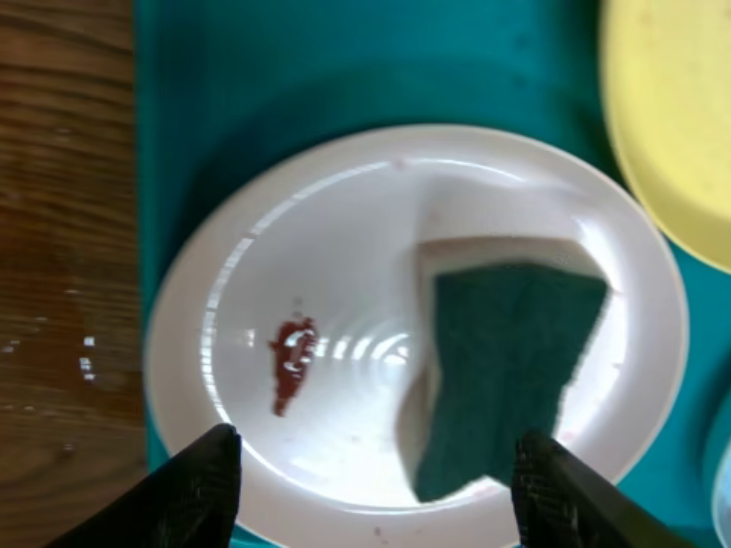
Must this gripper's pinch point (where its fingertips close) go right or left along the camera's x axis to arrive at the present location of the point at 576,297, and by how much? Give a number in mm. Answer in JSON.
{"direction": "right", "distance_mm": 61}

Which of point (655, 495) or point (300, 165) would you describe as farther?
point (655, 495)

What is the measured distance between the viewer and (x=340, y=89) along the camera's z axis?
0.150m

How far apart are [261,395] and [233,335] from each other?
0.029 meters

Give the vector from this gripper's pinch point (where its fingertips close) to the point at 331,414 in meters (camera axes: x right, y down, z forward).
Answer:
(-0.015, 0.023, 0.105)

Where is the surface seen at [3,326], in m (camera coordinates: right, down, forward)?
(-0.130, 0.019, 0.180)

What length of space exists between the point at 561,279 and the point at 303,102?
9.4 centimetres

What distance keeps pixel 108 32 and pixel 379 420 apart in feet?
0.536

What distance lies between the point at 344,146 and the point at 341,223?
25 mm

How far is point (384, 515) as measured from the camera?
8.76 inches

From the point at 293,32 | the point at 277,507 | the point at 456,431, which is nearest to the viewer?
the point at 293,32

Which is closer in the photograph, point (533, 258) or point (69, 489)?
point (533, 258)

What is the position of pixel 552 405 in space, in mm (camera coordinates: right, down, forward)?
(62, 44, 163)

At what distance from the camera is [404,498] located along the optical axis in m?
0.221

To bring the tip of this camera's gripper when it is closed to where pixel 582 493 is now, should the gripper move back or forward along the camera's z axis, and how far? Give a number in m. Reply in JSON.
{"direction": "back", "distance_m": 0.029}

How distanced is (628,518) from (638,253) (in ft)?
0.418

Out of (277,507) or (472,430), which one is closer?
(472,430)

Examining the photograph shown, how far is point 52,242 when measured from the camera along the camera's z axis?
16.8cm

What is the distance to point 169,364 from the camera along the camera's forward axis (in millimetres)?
171

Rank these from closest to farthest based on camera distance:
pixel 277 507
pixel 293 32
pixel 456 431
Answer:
pixel 293 32
pixel 456 431
pixel 277 507

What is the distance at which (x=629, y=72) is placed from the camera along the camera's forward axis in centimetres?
14.1

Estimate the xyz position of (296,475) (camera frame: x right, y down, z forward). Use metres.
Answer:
(-0.029, 0.086, 0.211)

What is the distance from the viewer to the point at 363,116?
0.154 metres

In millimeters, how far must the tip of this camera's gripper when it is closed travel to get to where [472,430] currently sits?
80

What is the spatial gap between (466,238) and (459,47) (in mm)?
60

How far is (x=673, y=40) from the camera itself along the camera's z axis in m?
0.140

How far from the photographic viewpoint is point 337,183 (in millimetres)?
158
